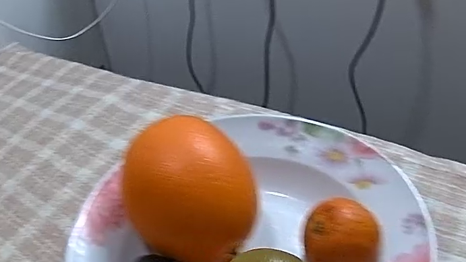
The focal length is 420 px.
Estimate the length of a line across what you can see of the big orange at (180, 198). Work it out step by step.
Physical size ≈ 6.3 cm
Opposite edges: (140, 237), (237, 145)
Size in pixels = √((237 − 140)² + (237 − 145)²) = 134 px
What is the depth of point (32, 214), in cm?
24.8
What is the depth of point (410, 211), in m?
0.199
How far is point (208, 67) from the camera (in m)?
0.561
